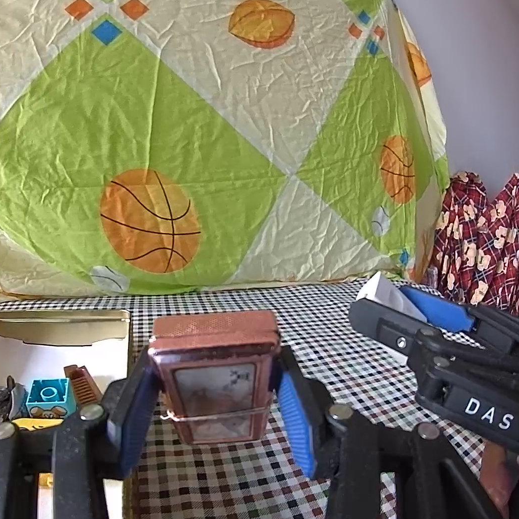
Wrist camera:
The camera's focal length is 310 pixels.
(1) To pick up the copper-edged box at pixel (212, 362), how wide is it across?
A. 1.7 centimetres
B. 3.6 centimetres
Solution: B. 3.6 centimetres
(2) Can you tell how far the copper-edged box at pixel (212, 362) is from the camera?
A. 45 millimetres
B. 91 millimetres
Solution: B. 91 millimetres
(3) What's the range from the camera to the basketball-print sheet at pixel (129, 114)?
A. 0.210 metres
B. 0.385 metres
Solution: B. 0.385 metres
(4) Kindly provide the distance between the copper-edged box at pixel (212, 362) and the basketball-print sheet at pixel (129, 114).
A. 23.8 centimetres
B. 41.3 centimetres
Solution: B. 41.3 centimetres
